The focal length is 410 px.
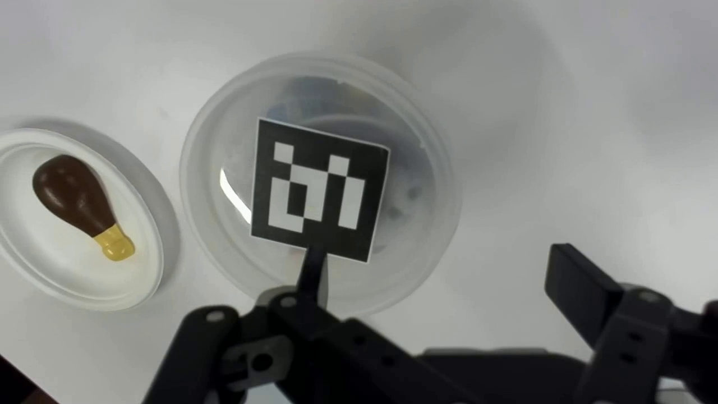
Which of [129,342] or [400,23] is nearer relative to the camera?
[400,23]

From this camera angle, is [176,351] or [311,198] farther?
[311,198]

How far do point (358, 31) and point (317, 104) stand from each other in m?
0.080

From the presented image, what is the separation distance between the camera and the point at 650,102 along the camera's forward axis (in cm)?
21.0

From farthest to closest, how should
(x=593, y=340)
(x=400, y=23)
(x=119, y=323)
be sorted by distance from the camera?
(x=119, y=323)
(x=400, y=23)
(x=593, y=340)

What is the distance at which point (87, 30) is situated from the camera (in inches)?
9.88

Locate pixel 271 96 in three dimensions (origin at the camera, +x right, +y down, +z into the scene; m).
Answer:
(-0.036, -0.044, 0.165)

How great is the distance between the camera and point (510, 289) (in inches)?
10.78

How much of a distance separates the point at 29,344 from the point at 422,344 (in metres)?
0.382

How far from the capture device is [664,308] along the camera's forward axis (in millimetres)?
110

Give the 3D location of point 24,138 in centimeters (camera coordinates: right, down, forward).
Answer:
(-22.6, -4.5, 27.7)

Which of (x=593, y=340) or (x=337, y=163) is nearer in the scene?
(x=593, y=340)

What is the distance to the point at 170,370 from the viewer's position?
0.089 meters

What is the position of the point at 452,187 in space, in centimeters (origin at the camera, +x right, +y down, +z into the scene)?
(3.7, -0.7, 16.8)

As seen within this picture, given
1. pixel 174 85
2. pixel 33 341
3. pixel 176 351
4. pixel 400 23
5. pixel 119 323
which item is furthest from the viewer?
pixel 33 341

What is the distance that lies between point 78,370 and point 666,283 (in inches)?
19.80

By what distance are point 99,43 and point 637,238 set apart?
0.345 m

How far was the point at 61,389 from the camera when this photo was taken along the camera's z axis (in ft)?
1.394

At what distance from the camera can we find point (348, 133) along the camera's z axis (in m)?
0.166

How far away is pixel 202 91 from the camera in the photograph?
254 mm

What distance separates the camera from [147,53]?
250 mm

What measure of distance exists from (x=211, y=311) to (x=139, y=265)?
25.2 centimetres

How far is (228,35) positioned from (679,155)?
25.5cm
